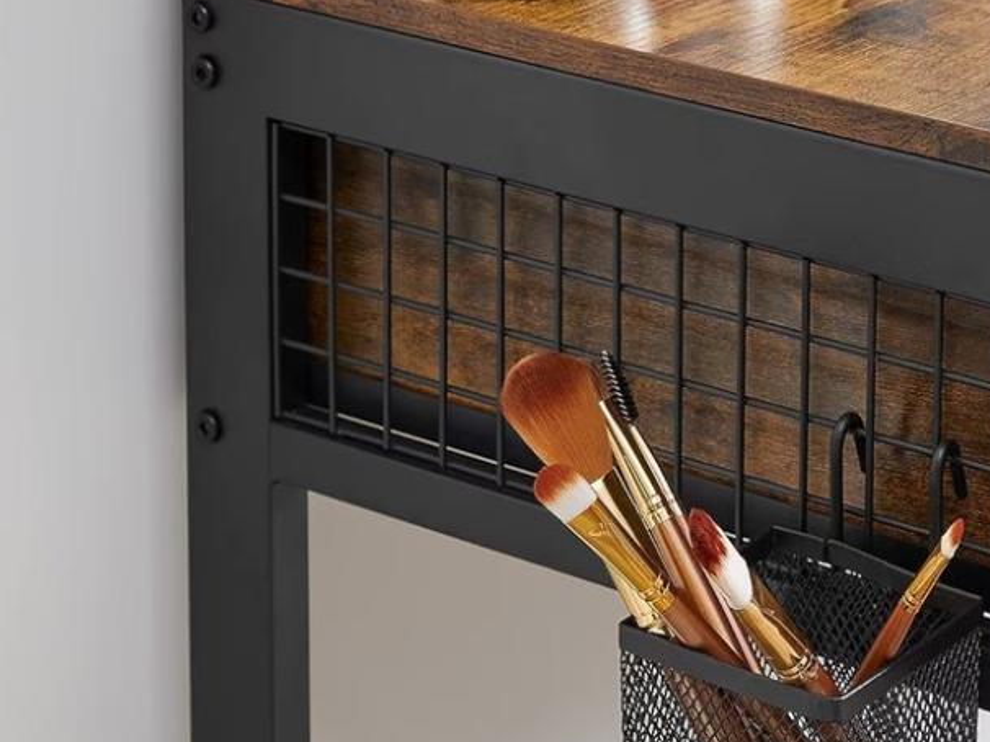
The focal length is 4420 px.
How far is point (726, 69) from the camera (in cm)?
123.5
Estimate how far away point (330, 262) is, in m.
1.353
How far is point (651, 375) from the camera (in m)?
1.307
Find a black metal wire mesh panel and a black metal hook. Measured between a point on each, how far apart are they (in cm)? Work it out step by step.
Black metal wire mesh panel: pixel (690, 360), depth: about 129.9 cm
Black metal hook: pixel (837, 464), depth: about 125.4 cm
Gap in the image plane: about 5.2 cm
Depth gap = 129.9 - 125.4 = 4.5 cm
Total distance = sqrt(gap in the image plane^2 + depth gap^2) = sqrt(5.2^2 + 4.5^2) = 6.9 cm
